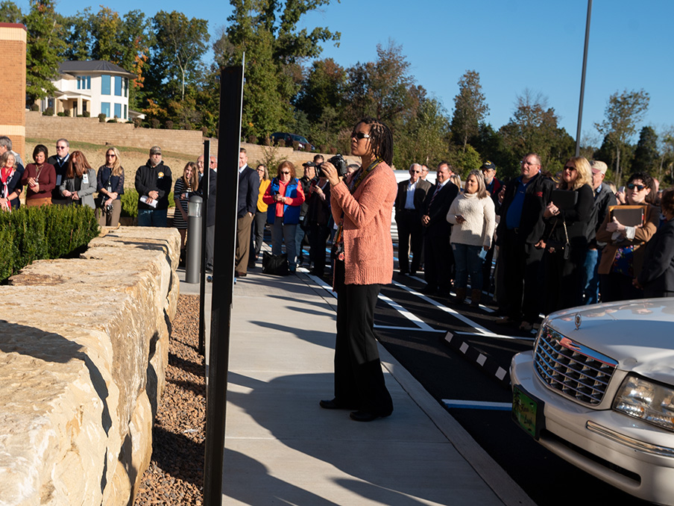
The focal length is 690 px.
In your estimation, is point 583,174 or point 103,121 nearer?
point 583,174

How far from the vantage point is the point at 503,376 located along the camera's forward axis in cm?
616

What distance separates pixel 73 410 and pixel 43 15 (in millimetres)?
69048

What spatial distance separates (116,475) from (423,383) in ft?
12.5

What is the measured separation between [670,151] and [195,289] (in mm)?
65475

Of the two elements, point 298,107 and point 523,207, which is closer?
point 523,207

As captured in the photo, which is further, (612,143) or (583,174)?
(612,143)

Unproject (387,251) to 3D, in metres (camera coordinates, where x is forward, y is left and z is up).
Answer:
(4.88, -0.36, 0.01)

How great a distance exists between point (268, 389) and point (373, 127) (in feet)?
7.45

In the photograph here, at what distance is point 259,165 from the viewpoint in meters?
15.4

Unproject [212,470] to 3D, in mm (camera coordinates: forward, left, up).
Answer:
(2309, 420, -731)

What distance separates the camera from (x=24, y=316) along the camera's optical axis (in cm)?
306

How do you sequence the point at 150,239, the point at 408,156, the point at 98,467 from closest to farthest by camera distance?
the point at 98,467, the point at 150,239, the point at 408,156

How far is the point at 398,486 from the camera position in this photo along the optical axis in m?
3.91

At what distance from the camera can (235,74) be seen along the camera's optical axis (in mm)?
2241

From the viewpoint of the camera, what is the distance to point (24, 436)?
1.79 m

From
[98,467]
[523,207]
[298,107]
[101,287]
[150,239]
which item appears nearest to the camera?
[98,467]

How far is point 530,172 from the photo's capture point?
8933 mm

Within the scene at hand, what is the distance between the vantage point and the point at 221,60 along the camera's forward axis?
2845 inches

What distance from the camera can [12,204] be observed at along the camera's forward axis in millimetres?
11578

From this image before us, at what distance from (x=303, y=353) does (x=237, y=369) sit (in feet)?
3.18

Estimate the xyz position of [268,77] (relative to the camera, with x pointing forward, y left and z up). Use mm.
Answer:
(56131, 5644, 14307)

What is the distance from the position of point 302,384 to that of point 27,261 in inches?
100
